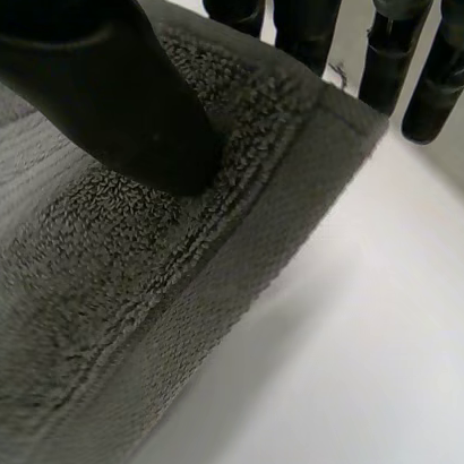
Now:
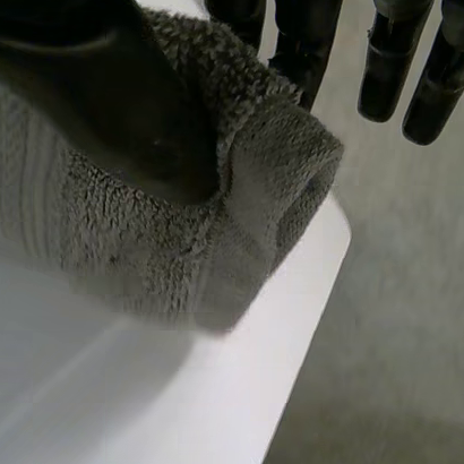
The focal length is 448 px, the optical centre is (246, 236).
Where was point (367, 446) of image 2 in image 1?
out of view
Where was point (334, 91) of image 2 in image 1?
out of view
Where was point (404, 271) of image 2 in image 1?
out of view
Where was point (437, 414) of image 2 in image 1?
out of view
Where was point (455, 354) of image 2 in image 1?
out of view
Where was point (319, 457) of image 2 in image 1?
out of view
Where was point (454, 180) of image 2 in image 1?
out of view
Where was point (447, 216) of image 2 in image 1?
out of view
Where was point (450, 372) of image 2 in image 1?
out of view
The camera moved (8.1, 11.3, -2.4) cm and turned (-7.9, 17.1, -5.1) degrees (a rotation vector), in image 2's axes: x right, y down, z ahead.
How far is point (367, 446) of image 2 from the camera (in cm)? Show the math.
Same point in image 1: out of view, so can't triangulate
Estimated depth ≈ 82.4 cm
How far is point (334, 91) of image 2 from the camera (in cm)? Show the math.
Same point in image 1: out of view, so can't triangulate
Estimated depth ≈ 60.7 cm
